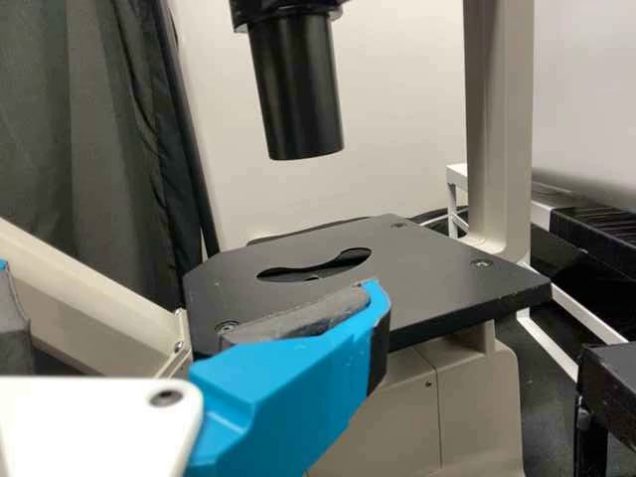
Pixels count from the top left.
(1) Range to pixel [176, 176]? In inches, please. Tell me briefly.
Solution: 43.4 in from the camera.
